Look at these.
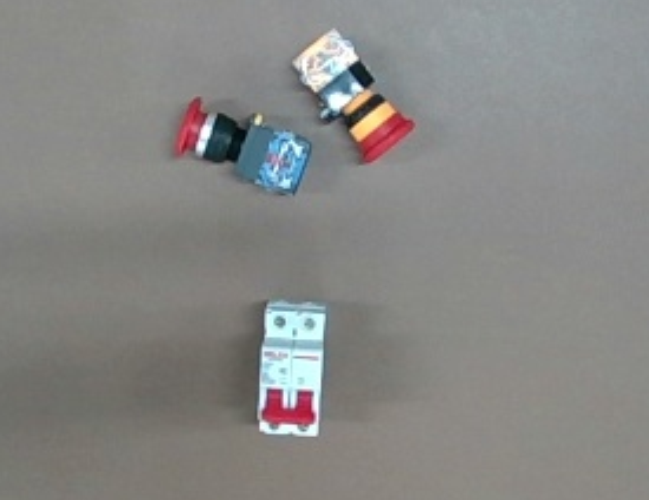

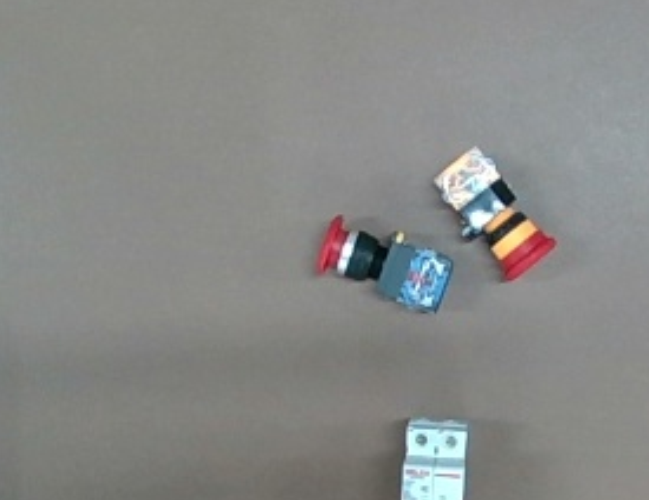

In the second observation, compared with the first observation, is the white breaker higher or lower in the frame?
lower
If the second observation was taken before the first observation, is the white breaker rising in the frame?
yes
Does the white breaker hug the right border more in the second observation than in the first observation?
yes
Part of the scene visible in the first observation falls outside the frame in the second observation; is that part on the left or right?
right
